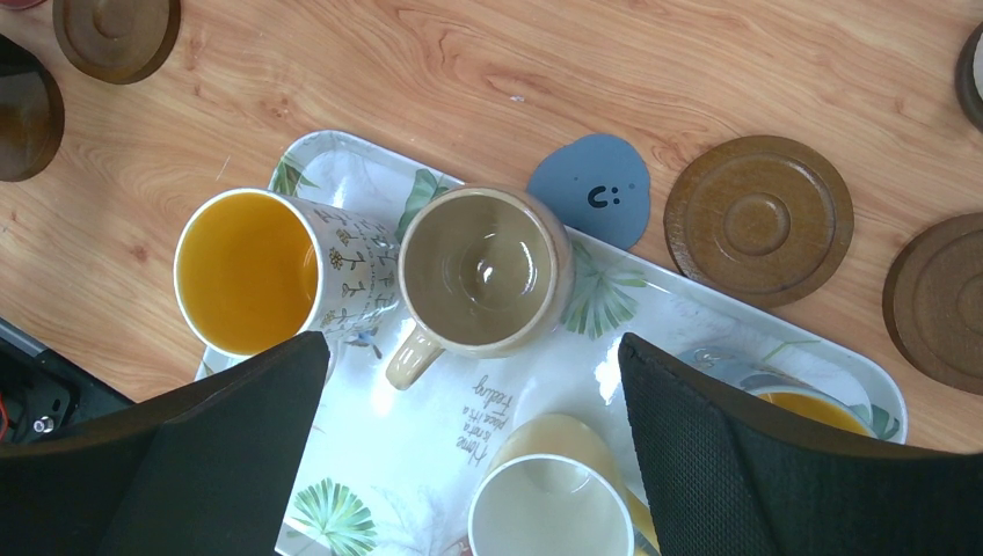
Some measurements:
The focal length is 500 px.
one word, left or right: which side of the smooth dark brown coaster at (933, 286) is the ringed brown coaster at (759, 207) on in the picture?
Answer: left
To get the grey-blue coaster at (588, 182) to the leaf-printed tray at (400, 445), which way does it have to go in the frame: down or up?
Answer: down
Moving the leaf-printed tray at (400, 445) toward the grey-blue coaster at (588, 182): is that a move to the left or to the right in this view?
Answer: right
So the gripper opens to 8 centimeters. Is the ringed brown coaster at (759, 207) narrow enough for it?
Answer: no
Is the grey-blue coaster at (588, 182) wider than what fits between fingers that open to 5.4 centimeters?
Answer: yes
In the image, is the smooth dark brown coaster at (933, 286) down or up with respect to the grey-blue coaster at (588, 182)?
Answer: down
